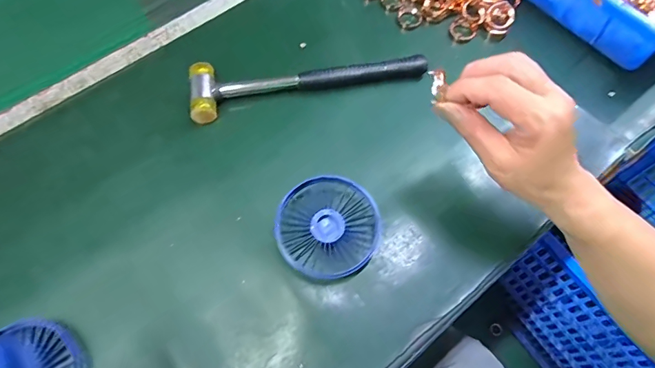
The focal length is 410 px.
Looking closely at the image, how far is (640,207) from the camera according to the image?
1023 millimetres

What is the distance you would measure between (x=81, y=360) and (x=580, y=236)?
0.39m

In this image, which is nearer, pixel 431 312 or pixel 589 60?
pixel 431 312

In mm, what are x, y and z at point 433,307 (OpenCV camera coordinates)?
(88, 103, 346)

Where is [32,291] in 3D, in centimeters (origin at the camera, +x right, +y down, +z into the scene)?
(-24.4, 8.9, 34.2)

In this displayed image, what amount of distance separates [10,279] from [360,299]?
11.47 inches

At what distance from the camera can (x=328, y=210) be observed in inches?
14.14

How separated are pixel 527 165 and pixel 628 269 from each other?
5.16 inches

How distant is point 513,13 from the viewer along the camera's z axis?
17.55 inches

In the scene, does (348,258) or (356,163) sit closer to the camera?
(348,258)

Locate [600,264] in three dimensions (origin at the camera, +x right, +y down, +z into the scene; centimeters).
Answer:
(21.5, 6.4, 32.6)

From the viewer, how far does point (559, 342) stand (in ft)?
2.82

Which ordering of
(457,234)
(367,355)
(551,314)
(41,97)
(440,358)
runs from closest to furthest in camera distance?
(367,355)
(457,234)
(41,97)
(440,358)
(551,314)

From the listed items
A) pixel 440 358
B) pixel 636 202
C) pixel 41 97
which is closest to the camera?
pixel 41 97

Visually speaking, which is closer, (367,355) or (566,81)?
(367,355)

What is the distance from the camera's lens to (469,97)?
0.910 ft

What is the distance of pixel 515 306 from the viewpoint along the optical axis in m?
0.95

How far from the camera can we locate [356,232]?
360 mm

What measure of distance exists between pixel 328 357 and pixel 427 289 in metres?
0.10

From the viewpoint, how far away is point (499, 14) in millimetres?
456

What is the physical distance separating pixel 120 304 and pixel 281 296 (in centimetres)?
13.3

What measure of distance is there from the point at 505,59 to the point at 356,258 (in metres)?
0.19

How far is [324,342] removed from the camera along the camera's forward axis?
0.33 metres
